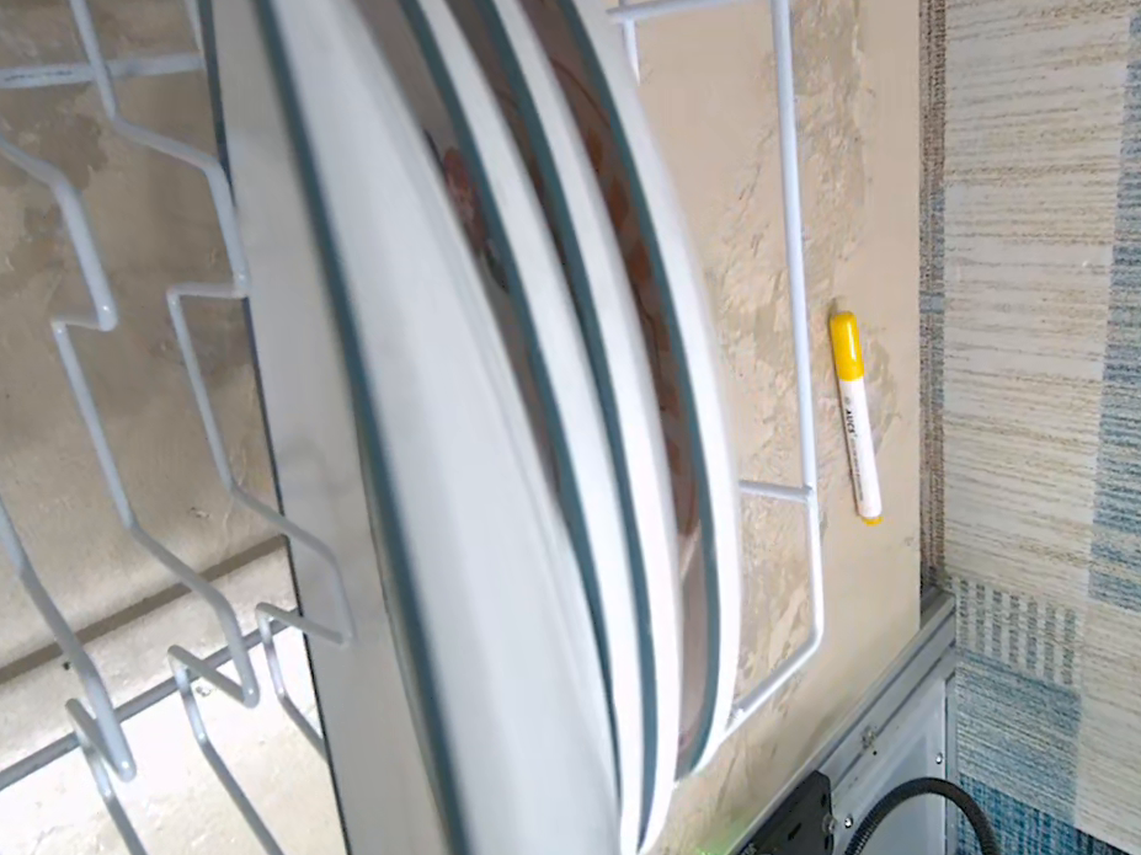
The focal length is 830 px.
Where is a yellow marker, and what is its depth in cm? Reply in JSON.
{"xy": [844, 321], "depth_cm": 47.9}
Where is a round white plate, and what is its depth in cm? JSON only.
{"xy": [458, 690], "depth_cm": 6.0}
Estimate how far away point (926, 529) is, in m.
0.69
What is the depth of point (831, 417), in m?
0.50
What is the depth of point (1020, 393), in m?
0.59
